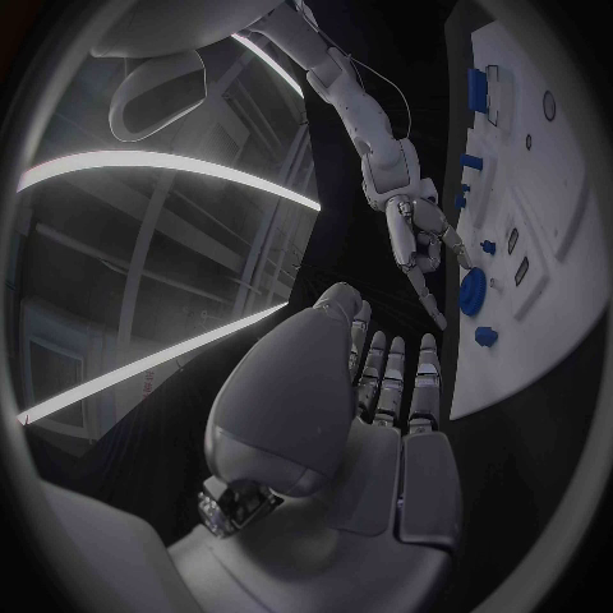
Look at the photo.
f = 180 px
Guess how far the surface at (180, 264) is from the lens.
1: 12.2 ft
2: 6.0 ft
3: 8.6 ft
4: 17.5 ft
2
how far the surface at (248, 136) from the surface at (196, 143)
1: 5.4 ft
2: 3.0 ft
2
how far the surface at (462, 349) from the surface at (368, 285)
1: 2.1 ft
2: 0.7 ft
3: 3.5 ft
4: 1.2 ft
3
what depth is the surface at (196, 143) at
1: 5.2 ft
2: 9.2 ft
1
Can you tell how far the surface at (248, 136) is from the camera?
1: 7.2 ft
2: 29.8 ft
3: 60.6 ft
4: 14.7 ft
1
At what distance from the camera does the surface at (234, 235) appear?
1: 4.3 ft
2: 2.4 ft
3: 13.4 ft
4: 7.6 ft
4
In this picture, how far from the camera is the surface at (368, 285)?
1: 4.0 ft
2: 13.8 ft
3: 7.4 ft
1
